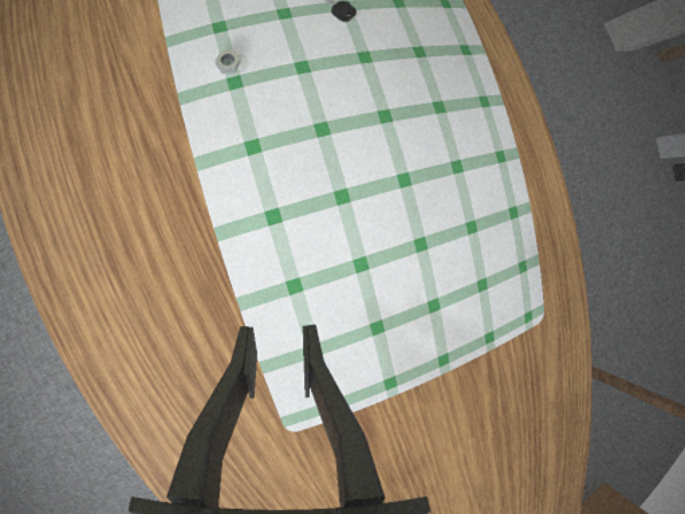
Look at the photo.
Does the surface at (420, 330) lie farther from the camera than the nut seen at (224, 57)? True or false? true
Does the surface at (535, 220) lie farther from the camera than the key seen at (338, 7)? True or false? true
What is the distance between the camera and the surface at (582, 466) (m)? 0.398
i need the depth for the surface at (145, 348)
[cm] 22.7
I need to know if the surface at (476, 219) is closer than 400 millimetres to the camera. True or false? true
